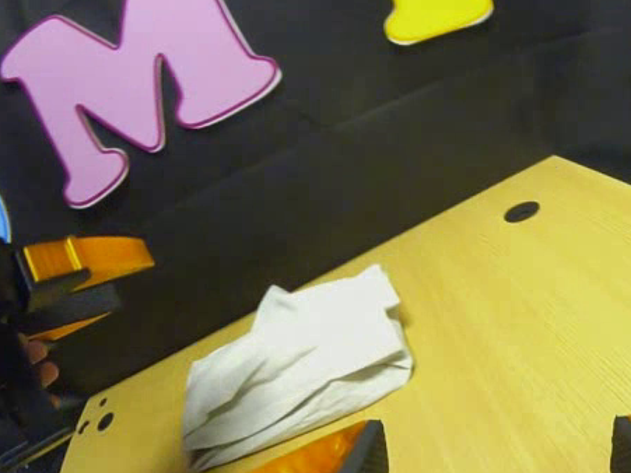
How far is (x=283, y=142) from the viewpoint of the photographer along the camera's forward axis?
652 millimetres

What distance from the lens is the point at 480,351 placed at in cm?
40.6

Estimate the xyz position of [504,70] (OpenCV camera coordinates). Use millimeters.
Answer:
(287, -312, 638)

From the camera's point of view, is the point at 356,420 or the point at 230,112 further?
the point at 230,112

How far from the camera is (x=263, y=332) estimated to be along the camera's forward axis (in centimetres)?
58.1

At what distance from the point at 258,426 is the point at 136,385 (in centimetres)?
46.8

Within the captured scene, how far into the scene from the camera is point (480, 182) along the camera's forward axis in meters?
0.730

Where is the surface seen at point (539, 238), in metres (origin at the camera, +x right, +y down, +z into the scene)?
(0.284, 0.003, 0.521)

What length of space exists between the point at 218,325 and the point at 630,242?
2.270 ft

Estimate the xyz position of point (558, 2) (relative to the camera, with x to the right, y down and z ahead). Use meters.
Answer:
(0.373, -0.469, 0.590)

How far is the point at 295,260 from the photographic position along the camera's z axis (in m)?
0.763

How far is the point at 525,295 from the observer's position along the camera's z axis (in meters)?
0.438

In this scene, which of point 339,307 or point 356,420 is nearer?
point 356,420

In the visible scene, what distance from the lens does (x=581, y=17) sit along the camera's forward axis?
59.7cm

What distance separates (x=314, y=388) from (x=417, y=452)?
0.480ft

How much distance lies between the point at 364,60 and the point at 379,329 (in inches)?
16.74

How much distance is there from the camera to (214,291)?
77.7 cm

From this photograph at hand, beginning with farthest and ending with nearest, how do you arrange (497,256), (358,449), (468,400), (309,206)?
(309,206) > (497,256) > (468,400) > (358,449)

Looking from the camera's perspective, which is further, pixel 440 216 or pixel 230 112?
pixel 440 216

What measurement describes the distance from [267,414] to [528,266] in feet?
1.188

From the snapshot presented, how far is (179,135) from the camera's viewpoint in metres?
0.623

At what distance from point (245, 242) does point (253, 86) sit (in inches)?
10.85

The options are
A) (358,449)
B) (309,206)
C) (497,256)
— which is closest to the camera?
(358,449)
